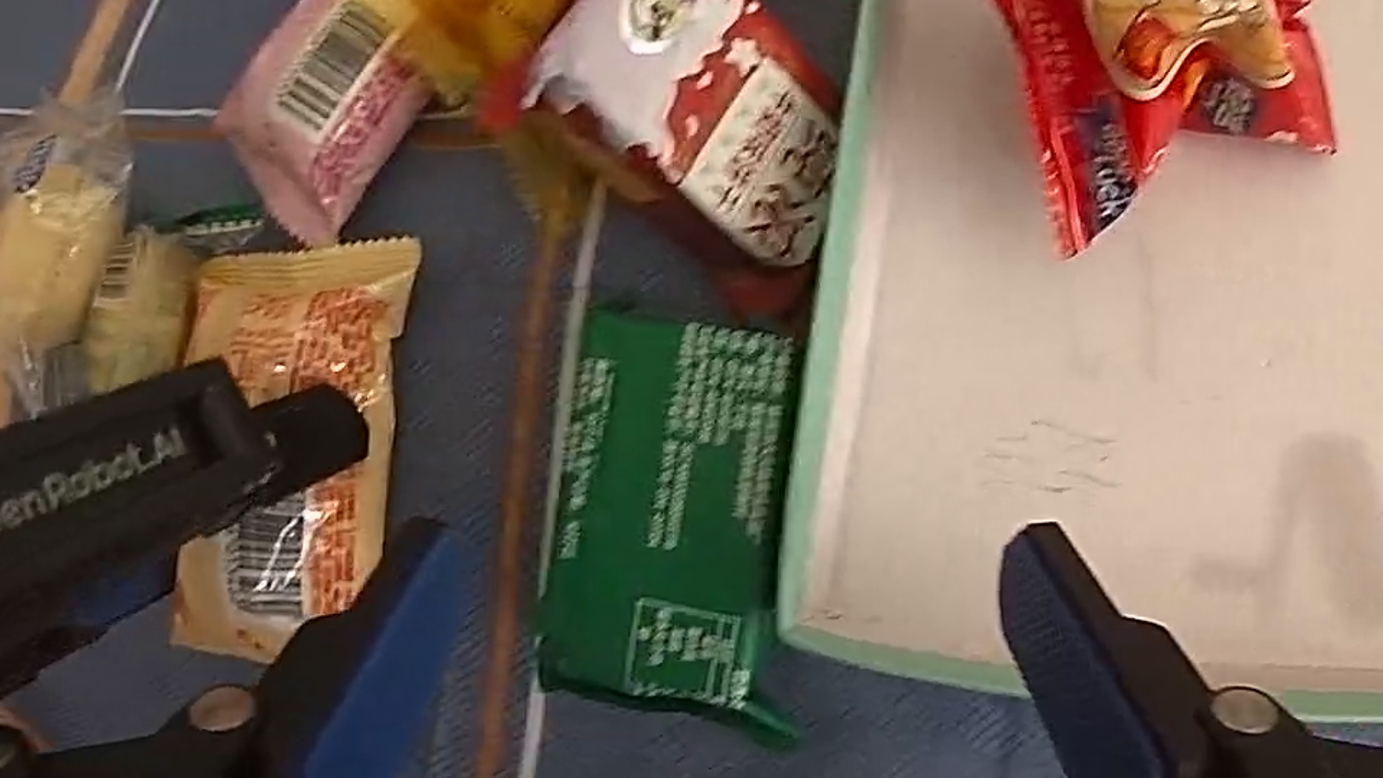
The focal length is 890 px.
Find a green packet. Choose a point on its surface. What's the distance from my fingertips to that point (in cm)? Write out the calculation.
Where the fingertips would meet: at (731, 535), depth ~ 12.9 cm
Green packet: at (689, 651), depth ~ 15.2 cm
Ahead = object depth - fingertip depth = 15.2 - 12.9 = 2.3 cm
Right of the fingertips ~ -0.7 cm
Down from the fingertips ~ 2.9 cm
Straight-line distance = sqrt(ahead**2 + right**2 + down**2) = sqrt(2.3**2 + (-0.7)**2 + 2.9**2) = 3.8 cm
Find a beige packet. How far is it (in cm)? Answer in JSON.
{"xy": [288, 320], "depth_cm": 18.6}
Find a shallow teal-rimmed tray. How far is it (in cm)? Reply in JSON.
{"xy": [1369, 561], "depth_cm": 13.9}
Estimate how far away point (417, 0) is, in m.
0.18
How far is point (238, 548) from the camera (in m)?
0.17
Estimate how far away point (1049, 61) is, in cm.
15.0
